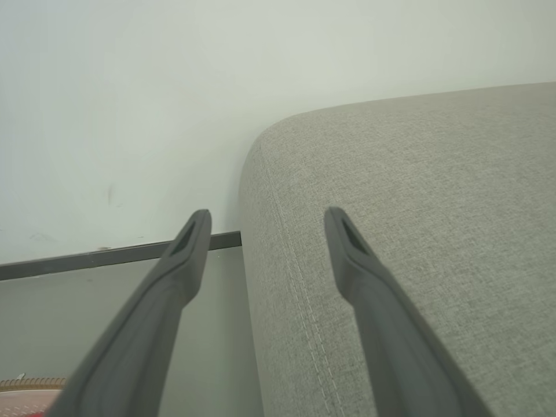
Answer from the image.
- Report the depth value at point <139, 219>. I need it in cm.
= 53.9
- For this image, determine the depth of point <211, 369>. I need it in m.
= 0.447
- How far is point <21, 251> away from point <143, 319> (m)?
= 0.685
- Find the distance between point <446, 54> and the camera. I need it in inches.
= 17.1
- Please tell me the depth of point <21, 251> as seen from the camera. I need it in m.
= 0.534
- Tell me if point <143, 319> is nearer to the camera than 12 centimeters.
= Yes
